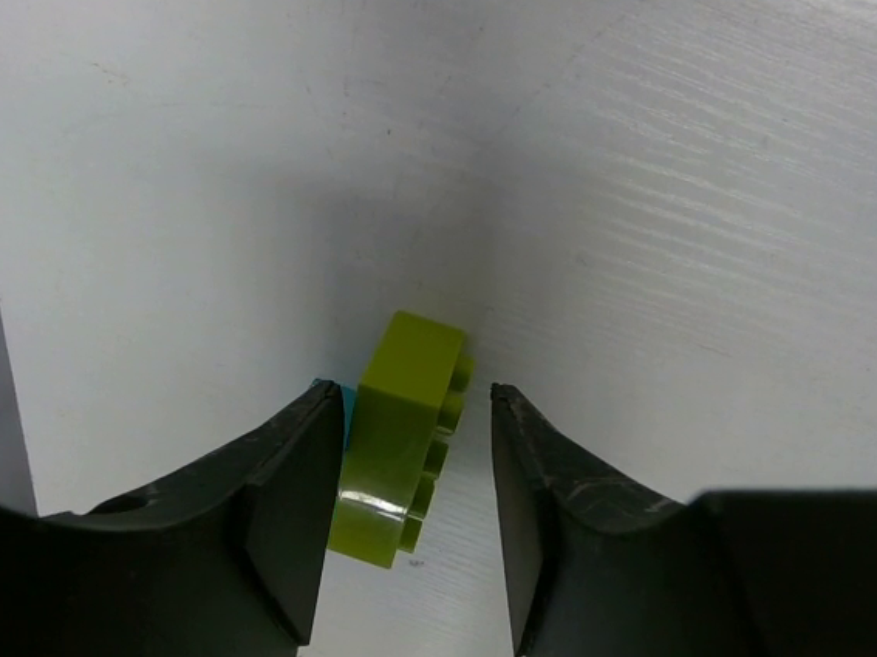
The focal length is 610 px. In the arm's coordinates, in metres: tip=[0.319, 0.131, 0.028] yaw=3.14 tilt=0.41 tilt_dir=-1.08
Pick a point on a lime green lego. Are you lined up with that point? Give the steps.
Lime green lego: at (404, 439)
Where the gripper would land: (415, 397)
Offset right in the image ≈ 0.000 m
Offset up in the image ≈ -0.003 m
Image right, in the arm's axes = (cos(yaw), sin(yaw)) = (cos(3.14), sin(3.14)) = (-1.000, 0.002)
Image up, in the arm's axes = (-sin(yaw), cos(yaw)) = (-0.002, -1.000)
Move = offset right * image right + offset up * image up = 0.000 * (-1.000, 0.002) + (-0.003) * (-0.002, -1.000) = (0.000, 0.003) m
Goal = tip + move = (0.319, 0.131) + (0.000, 0.003) = (0.319, 0.134) m
Length of the move = sqrt(0.000^2 + 0.003^2) = 0.003 m
Lined up (within 0.02 m)? 0.003 < 0.02, so yes
